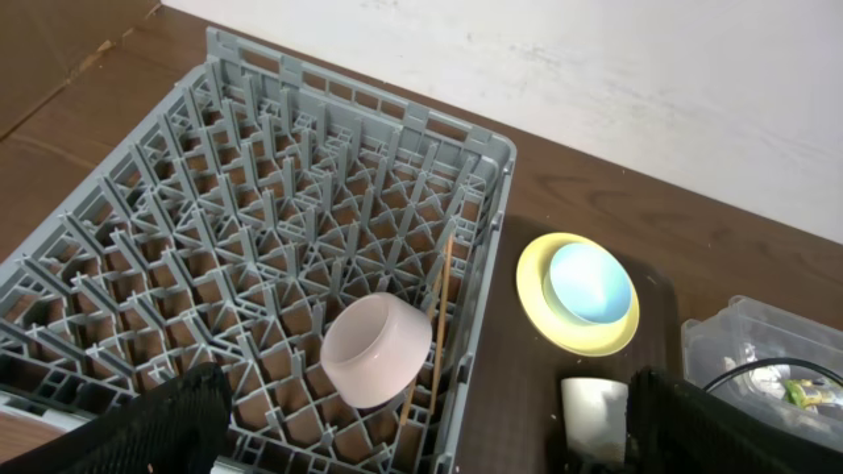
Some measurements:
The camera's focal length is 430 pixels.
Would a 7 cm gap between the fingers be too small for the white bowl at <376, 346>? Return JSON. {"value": true}
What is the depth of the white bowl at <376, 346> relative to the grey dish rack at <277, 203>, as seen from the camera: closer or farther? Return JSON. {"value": "closer"}
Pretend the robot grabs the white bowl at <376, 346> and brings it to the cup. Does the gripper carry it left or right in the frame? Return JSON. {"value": "right"}
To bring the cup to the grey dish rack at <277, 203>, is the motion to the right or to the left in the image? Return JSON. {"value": "left"}
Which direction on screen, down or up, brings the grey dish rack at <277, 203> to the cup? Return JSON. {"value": "down"}
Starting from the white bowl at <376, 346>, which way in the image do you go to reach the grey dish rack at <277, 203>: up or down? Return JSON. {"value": "up"}
